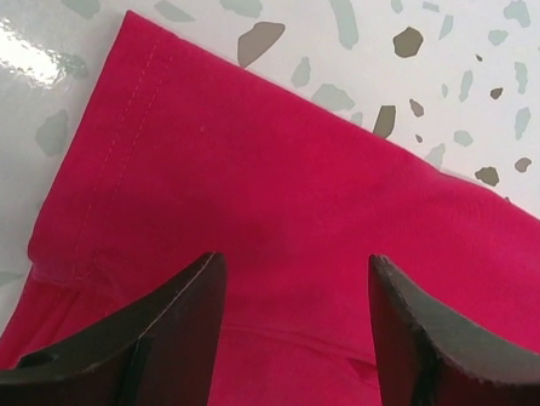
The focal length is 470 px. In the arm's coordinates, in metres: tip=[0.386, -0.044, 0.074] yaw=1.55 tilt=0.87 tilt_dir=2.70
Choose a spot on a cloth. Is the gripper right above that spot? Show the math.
Cloth: pixel (194, 156)
Spot straight below the gripper: (241, 235)
Offset right in the picture ~ -0.020 m
Offset up in the picture ~ 0.033 m
Picture right, in the arm's axes = (cos(yaw), sin(yaw)) = (cos(1.55), sin(1.55)) = (0.021, 1.000)
Picture up, in the arm's axes = (-sin(yaw), cos(yaw)) = (-1.000, 0.021)
Move = offset right * picture right + offset up * picture up = -0.020 * (0.021, 1.000) + 0.033 * (-1.000, 0.021) = (-0.033, -0.019) m
New position = tip + move = (0.386, -0.044) + (-0.033, -0.019) = (0.353, -0.063) m
Length of the move = sqrt((-0.033)**2 + (-0.019)**2) = 0.038 m
Lined up (within 0.02 m)? 0.038 >= 0.02, so no
